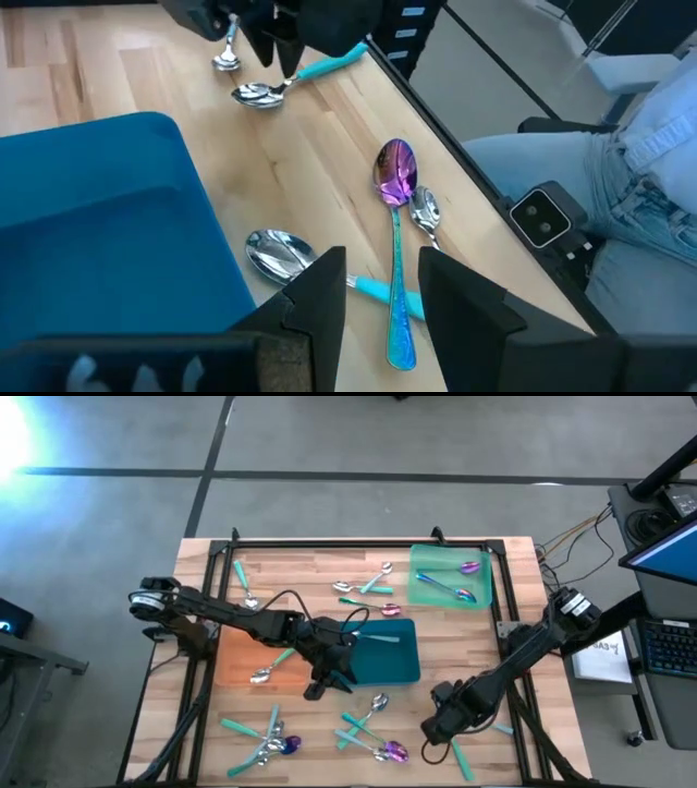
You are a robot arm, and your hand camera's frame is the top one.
Query: Distance of the teal tray at (98, 207) from the lens? Answer in centimetres. Leave out the unit.
Result: 25.5
Query: How distant is the teal tray at (98, 207) from point (202, 123)? Answer in centimetres. Leave out the unit.
Result: 11.2
Query: closest to cam between point (457, 213) and point (50, 178)?
Result: point (50, 178)
